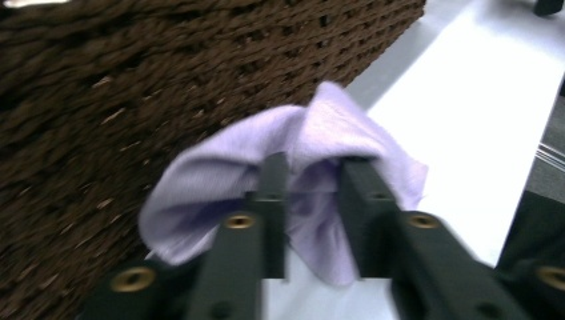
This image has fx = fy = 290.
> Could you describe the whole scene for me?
A crumpled pale purple cloth sits in front of the dark gripper fingers, over a smooth white surface. A brown woven surface fills the upper left, and part of a grey area shows at the right edge.
> Need depth of pixel [188, 131] from the camera.
0.105 meters
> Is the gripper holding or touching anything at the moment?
The gripper's fingers are at the crumpled cloth and seem to be touching it, though a firm grip isn't clear.
> Depth reading at the lilac cloth at [220, 194]?
0.096 meters
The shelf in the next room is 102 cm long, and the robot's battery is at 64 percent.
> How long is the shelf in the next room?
102 cm
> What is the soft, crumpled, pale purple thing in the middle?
A piece of cloth
